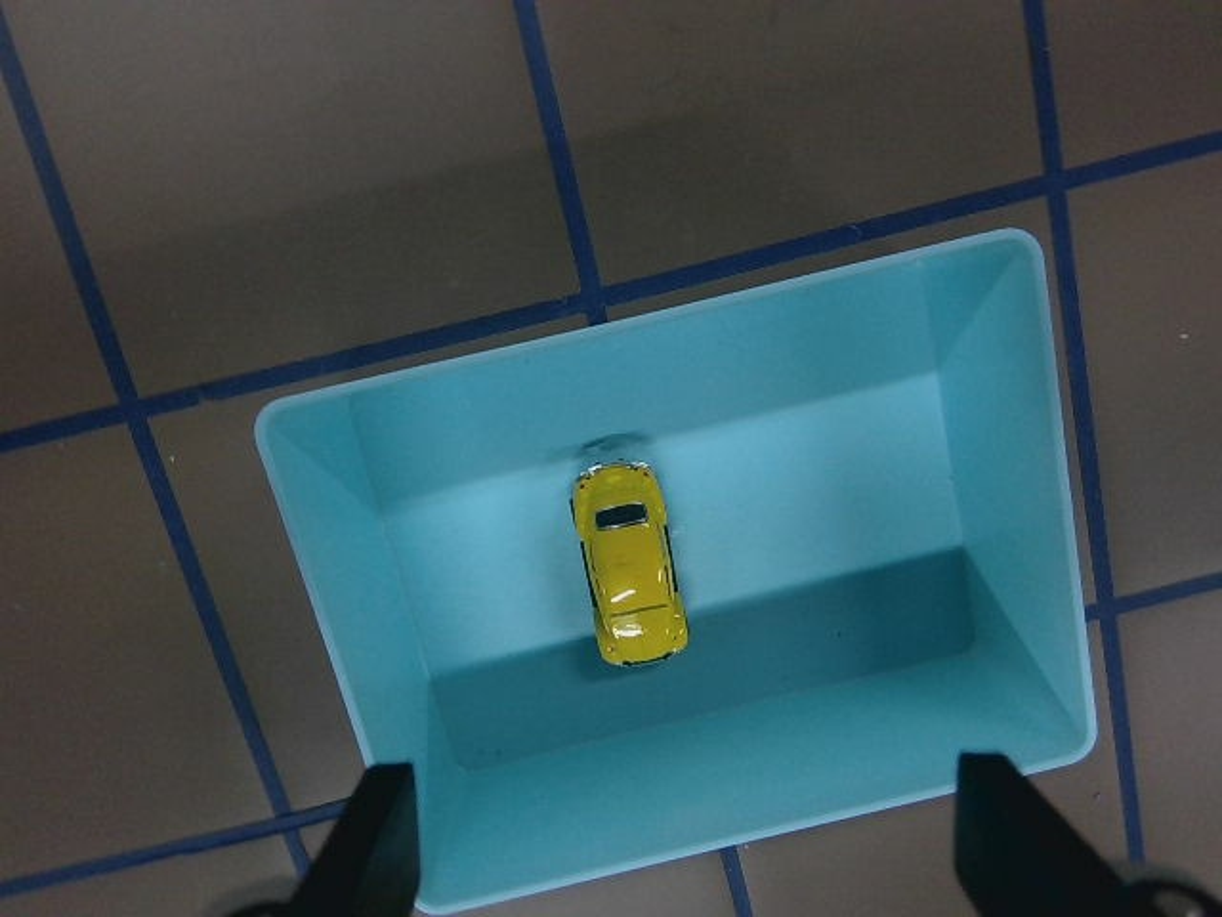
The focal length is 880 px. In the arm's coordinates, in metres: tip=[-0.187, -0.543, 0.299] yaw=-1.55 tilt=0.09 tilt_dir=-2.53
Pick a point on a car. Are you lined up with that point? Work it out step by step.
Car: pixel (617, 505)
Going straight down, the gripper lands at: (611, 480)
Gap right in the image ≈ 0.003 m
Gap up in the image ≈ -0.011 m
Image right, in the arm's axes = (cos(yaw), sin(yaw)) = (cos(-1.55), sin(-1.55)) = (0.021, -1.000)
Image up, in the arm's axes = (-sin(yaw), cos(yaw)) = (1.000, 0.021)
Move = gap right × image right + gap up × image up = 0.003 × (0.021, -1.000) + (-0.011) × (1.000, 0.021) = (-0.011, -0.003) m
New position = tip + move = (-0.187, -0.543) + (-0.011, -0.003) = (-0.198, -0.546) m
Distance to move = √((-0.011)² + (-0.003)²) = 0.011 m
Lined up (within 0.02 m)? 0.011 < 0.02, so yes
